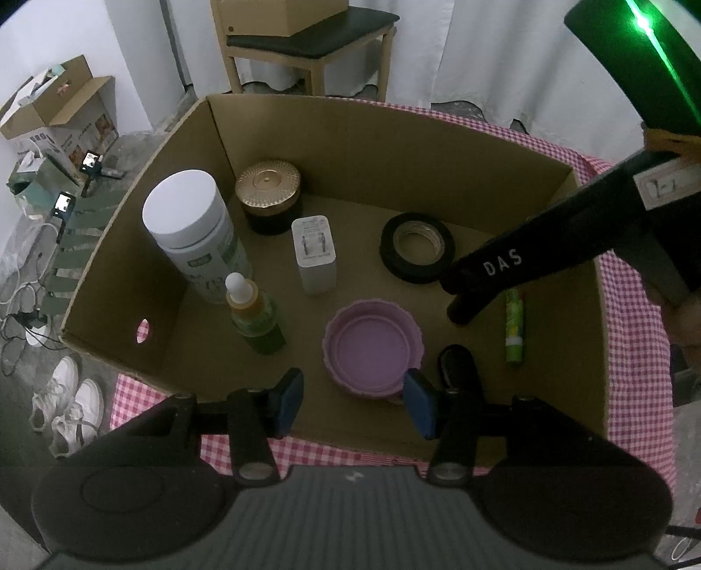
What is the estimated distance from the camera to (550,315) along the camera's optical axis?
22.9 cm

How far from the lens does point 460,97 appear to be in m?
1.089

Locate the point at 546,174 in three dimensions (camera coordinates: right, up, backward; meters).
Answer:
(0.173, 0.108, -0.233)

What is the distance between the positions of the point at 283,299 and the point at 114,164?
4.839 ft

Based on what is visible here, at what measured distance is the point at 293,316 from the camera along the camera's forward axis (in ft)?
0.925

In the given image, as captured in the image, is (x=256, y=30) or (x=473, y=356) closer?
(x=473, y=356)

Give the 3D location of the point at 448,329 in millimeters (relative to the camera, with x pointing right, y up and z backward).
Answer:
(87, -29, -281)

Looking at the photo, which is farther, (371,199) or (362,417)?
(371,199)

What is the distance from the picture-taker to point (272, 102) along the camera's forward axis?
9.38 inches

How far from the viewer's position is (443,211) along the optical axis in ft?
1.017

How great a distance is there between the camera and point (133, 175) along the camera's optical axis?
1078 millimetres

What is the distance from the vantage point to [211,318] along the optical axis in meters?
0.275

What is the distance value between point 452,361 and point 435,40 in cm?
118.1

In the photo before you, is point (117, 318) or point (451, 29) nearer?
point (117, 318)

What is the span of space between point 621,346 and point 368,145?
1.203 feet

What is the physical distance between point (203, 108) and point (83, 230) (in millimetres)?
1177

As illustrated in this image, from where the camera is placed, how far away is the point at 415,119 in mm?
230

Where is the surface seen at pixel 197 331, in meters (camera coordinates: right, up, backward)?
(-0.139, -0.031, -0.268)

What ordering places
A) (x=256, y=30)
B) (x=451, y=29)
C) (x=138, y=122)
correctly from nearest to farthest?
(x=256, y=30), (x=451, y=29), (x=138, y=122)

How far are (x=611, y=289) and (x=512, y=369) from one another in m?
0.211

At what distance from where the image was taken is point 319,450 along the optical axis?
238 mm

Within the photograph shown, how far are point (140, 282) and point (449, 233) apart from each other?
27.7cm

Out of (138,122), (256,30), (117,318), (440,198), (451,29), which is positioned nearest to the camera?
(117,318)
